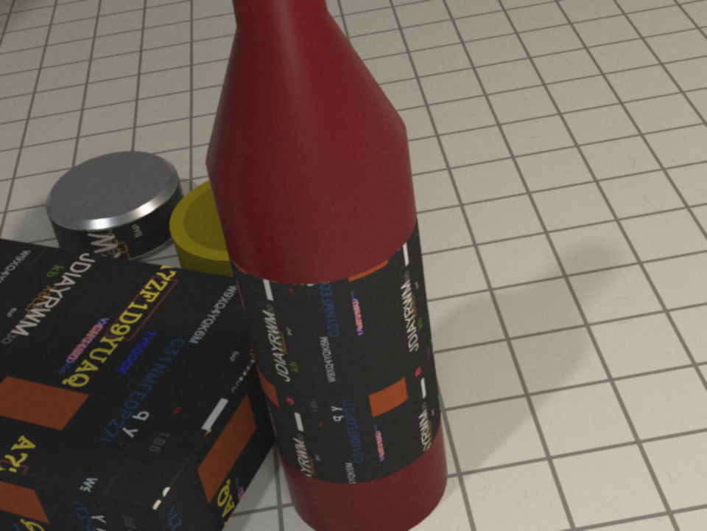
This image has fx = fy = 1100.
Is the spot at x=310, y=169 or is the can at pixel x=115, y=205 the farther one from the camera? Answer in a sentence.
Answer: Between the spot at x=310, y=169 and the can at pixel x=115, y=205, the more distant from the lens is the can at pixel x=115, y=205.
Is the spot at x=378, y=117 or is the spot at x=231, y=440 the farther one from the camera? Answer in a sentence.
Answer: Between the spot at x=378, y=117 and the spot at x=231, y=440, the more distant from the lens is the spot at x=231, y=440.
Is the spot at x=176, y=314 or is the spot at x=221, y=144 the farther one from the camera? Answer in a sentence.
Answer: Between the spot at x=176, y=314 and the spot at x=221, y=144, the more distant from the lens is the spot at x=176, y=314.
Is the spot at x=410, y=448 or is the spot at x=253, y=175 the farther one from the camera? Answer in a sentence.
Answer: Between the spot at x=410, y=448 and the spot at x=253, y=175, the more distant from the lens is the spot at x=410, y=448.
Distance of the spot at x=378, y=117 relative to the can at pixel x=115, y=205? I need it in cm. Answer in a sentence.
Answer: The straight-line distance between the can at pixel x=115, y=205 and the spot at x=378, y=117 is 32.6 cm.
